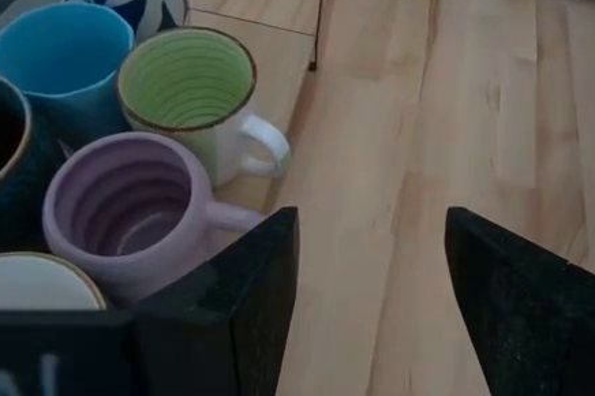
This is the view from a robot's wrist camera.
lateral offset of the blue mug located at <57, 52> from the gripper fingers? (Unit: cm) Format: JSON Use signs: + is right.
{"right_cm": -21.7}
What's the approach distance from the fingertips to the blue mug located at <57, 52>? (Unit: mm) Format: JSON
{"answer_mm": 230}
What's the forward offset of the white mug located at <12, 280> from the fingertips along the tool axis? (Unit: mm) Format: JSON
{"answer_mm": 65}
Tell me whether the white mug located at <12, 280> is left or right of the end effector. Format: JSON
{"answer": "left"}
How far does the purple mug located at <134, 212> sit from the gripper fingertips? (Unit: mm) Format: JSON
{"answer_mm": 233}
